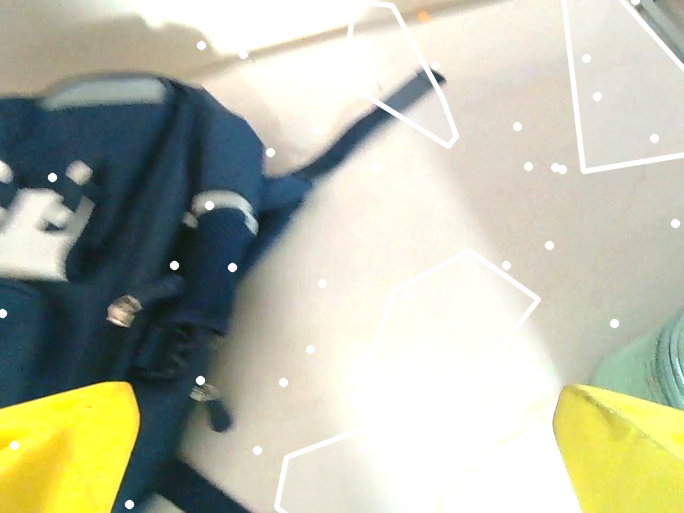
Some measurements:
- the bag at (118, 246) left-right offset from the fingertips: 14 cm to the left
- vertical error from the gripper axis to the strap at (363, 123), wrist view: 1 cm up
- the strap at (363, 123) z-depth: 38 cm
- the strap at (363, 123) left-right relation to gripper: right
